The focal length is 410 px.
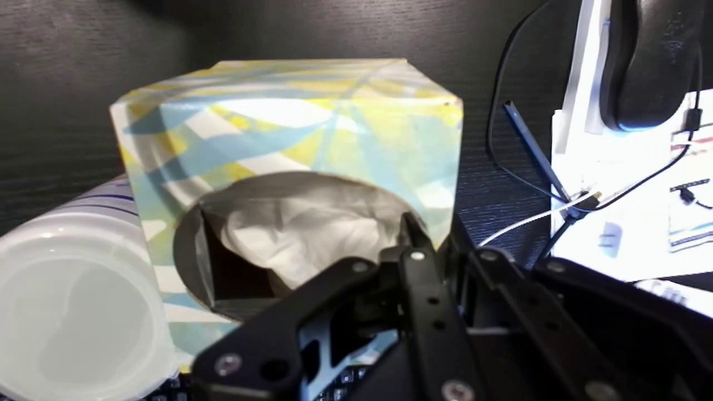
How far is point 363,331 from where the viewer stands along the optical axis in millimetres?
122

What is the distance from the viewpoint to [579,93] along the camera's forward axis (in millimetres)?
419

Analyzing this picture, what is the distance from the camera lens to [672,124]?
0.46m

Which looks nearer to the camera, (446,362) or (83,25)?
(446,362)

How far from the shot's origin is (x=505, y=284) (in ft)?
0.35

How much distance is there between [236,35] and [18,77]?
190 mm

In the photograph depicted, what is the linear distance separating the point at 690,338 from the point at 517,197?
1.244 feet

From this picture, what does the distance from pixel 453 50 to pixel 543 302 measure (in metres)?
0.35

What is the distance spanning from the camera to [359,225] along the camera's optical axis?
6.56 inches

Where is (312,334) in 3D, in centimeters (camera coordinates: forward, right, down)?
(9.8, -1.1, 3.2)

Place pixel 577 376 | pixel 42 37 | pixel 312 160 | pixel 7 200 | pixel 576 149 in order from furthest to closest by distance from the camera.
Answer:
pixel 576 149 → pixel 7 200 → pixel 42 37 → pixel 312 160 → pixel 577 376

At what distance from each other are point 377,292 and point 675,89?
0.42 m

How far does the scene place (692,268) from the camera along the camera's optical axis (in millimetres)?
513

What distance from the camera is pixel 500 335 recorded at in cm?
9.6

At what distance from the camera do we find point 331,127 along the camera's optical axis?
13.0cm

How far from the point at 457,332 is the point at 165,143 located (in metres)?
0.10

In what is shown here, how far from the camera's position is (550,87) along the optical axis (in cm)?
42.9

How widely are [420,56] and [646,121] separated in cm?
22.7

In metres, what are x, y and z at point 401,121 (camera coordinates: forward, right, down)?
(0.130, 0.013, -0.025)

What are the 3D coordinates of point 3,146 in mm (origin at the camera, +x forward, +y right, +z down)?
(365, -318, -49)

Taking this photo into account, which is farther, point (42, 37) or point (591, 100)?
point (591, 100)

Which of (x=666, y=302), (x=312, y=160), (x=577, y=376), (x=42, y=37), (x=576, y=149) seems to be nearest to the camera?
(x=577, y=376)
